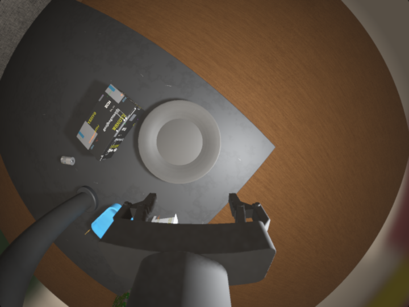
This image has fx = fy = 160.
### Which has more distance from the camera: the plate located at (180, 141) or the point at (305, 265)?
point at (305, 265)

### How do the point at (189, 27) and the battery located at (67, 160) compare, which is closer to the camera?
battery located at (67, 160)

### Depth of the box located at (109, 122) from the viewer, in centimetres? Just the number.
33.4

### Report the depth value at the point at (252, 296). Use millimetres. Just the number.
1498

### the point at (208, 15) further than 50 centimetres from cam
Yes.

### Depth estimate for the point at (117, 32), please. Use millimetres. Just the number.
371

